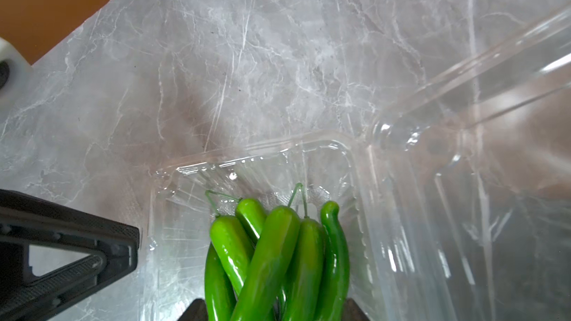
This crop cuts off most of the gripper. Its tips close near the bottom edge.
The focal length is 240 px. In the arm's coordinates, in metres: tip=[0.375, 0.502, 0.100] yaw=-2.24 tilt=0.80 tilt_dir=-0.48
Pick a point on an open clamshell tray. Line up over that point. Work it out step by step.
Open clamshell tray: at (176, 189)
Going straight down, the gripper lands at: (288, 296)
Error right in the image ≈ -0.103 m
Error up in the image ≈ 0.073 m
Image right, in the arm's axes = (cos(yaw), sin(yaw)) = (cos(-2.24), sin(-2.24)) = (-0.620, -0.784)
Image up, in the arm's axes = (-sin(yaw), cos(yaw)) = (0.784, -0.620)
Move = error right × image right + error up × image up = -0.103 × (-0.620, -0.784) + 0.073 × (0.784, -0.620) = (0.121, 0.035) m
New position = tip + move = (0.375, 0.502) + (0.121, 0.035) = (0.496, 0.537) m
Distance to move = √(0.121² + 0.035²) = 0.126 m
Lined up to begin with (within 0.02 m)? 0.126 ≥ 0.02, so no
